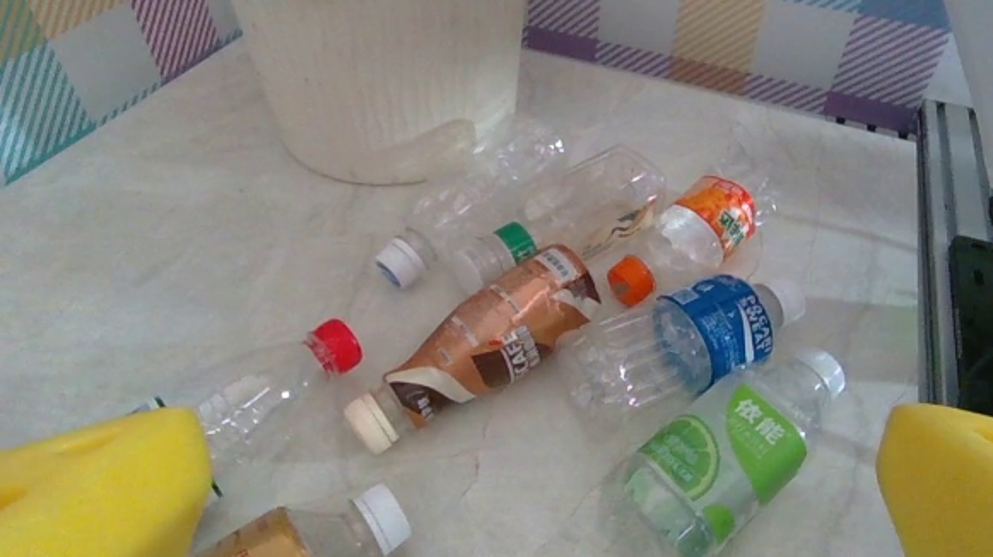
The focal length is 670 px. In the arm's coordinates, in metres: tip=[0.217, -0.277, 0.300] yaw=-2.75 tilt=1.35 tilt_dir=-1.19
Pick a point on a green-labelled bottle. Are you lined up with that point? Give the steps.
Green-labelled bottle: at (727, 453)
Spot straight below the gripper: below the image
Offset right in the image: about 0.096 m
Offset up in the image: about 0.124 m
Image right, in the arm's axes = (cos(yaw), sin(yaw)) = (cos(-2.75), sin(-2.75)) = (-0.924, -0.382)
Image up, in the arm's axes = (-sin(yaw), cos(yaw)) = (0.382, -0.924)
Move = offset right * image right + offset up * image up = 0.096 * (-0.924, -0.382) + 0.124 * (0.382, -0.924) = (-0.041, -0.151) m
Goal = tip + move = (0.217, -0.277) + (-0.041, -0.151) = (0.176, -0.428) m
Distance to move = sqrt((-0.041)^2 + (-0.151)^2) = 0.156 m
Lined up (within 0.02 m)? 0.156 >= 0.02, so no
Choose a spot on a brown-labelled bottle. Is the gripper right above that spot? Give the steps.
Brown-labelled bottle: at (496, 351)
Spot straight below the gripper: below the image
Offset right in the image: about -0.021 m
Offset up in the image: about 0.191 m
Image right, in the arm's axes = (cos(yaw), sin(yaw)) = (cos(-2.75), sin(-2.75)) = (-0.924, -0.382)
Image up, in the arm's axes = (-sin(yaw), cos(yaw)) = (0.382, -0.924)
Move = offset right * image right + offset up * image up = -0.021 * (-0.924, -0.382) + 0.191 * (0.382, -0.924) = (0.092, -0.168) m
Goal = tip + move = (0.217, -0.277) + (0.092, -0.168) = (0.309, -0.445) m
Distance to move = sqrt(0.092^2 + (-0.168)^2) = 0.192 m
Lined up (within 0.02 m)? 0.192 >= 0.02, so no
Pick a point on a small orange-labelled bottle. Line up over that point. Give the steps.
Small orange-labelled bottle: at (718, 214)
Spot straight below the gripper: below the image
Offset right in the image: about 0.129 m
Offset up in the image: about 0.302 m
Image right, in the arm's axes = (cos(yaw), sin(yaw)) = (cos(-2.75), sin(-2.75)) = (-0.924, -0.382)
Image up, in the arm's axes = (-sin(yaw), cos(yaw)) = (0.382, -0.924)
Move = offset right * image right + offset up * image up = 0.129 * (-0.924, -0.382) + 0.302 * (0.382, -0.924) = (-0.004, -0.328) m
Goal = tip + move = (0.217, -0.277) + (-0.004, -0.328) = (0.213, -0.605) m
Distance to move = sqrt((-0.004)^2 + (-0.328)^2) = 0.328 m
Lined up to begin with (within 0.02 m)? 0.328 >= 0.02, so no
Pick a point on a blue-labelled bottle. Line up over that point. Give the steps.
Blue-labelled bottle: at (710, 334)
Spot straight below the gripper: below the image
Offset right in the image: about 0.101 m
Offset up in the image: about 0.195 m
Image right, in the arm's axes = (cos(yaw), sin(yaw)) = (cos(-2.75), sin(-2.75)) = (-0.924, -0.382)
Image up, in the arm's axes = (-sin(yaw), cos(yaw)) = (0.382, -0.924)
Move = offset right * image right + offset up * image up = 0.101 * (-0.924, -0.382) + 0.195 * (0.382, -0.924) = (-0.019, -0.219) m
Goal = tip + move = (0.217, -0.277) + (-0.019, -0.219) = (0.198, -0.496) m
Distance to move = sqrt((-0.019)^2 + (-0.219)^2) = 0.220 m
Lined up to begin with (within 0.02 m)? 0.220 >= 0.02, so no
